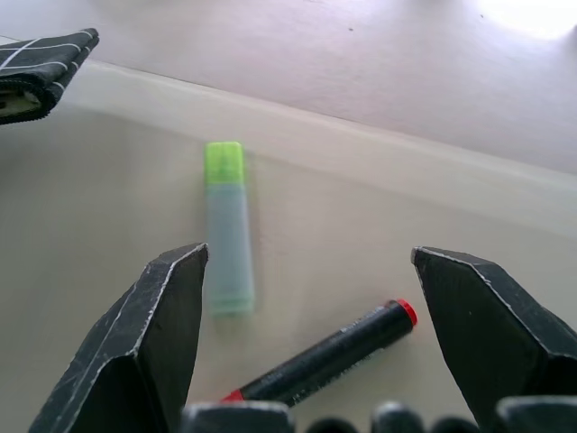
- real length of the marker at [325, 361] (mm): 73
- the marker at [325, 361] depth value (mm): 143
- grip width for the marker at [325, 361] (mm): 15
